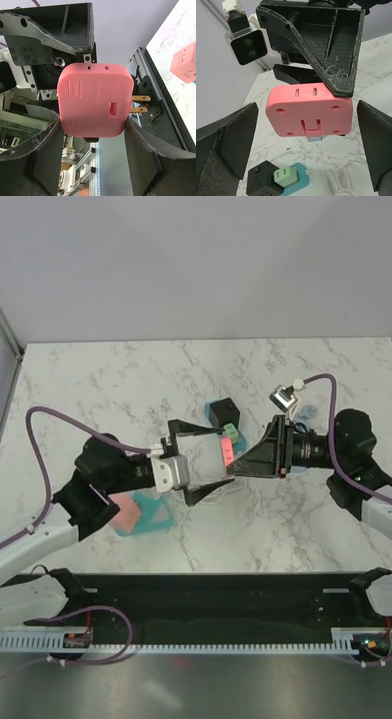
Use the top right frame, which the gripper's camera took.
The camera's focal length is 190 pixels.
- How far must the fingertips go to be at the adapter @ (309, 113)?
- The adapter @ (309, 113) is 1.5 cm away.
